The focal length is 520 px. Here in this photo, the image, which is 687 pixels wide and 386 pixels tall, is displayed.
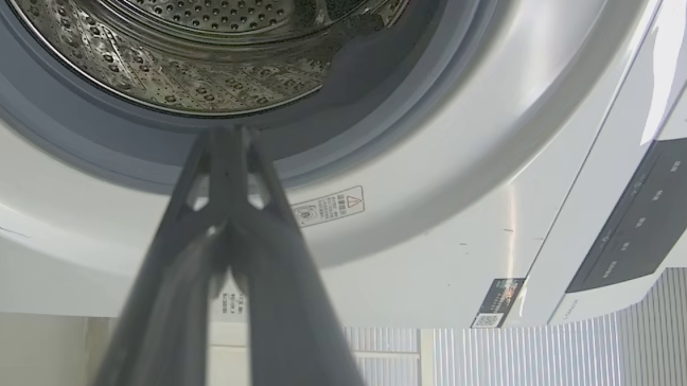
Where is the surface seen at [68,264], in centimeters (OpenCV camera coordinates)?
(-21.2, 5.9, 38.3)

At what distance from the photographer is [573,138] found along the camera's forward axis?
1.171 ft

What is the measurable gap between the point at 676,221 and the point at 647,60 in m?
0.175

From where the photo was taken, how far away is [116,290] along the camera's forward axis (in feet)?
1.345

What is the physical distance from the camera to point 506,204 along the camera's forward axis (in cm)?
39.0

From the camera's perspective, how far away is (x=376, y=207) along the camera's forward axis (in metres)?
0.403

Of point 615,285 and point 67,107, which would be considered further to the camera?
point 615,285

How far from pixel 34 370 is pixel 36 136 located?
1.058 m

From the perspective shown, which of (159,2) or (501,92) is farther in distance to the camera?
(159,2)

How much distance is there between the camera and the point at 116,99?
0.385 meters

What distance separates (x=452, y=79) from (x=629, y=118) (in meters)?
0.111

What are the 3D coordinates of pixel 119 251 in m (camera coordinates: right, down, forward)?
(-0.177, 0.049, 0.399)

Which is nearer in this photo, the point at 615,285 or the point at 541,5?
the point at 541,5

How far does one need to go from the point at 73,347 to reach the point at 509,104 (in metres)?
1.449

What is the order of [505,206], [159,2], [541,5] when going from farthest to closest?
1. [159,2]
2. [505,206]
3. [541,5]

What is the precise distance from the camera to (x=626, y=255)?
18.13 inches

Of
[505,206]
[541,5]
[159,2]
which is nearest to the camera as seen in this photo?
[541,5]

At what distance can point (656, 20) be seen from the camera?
0.306 meters

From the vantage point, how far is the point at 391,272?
42.5 cm

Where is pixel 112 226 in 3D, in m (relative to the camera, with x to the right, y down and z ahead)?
(-0.179, 0.029, 0.389)

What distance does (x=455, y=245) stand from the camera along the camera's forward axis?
41.3 cm

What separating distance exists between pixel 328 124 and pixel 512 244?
6.47 inches

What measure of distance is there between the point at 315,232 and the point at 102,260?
0.168m
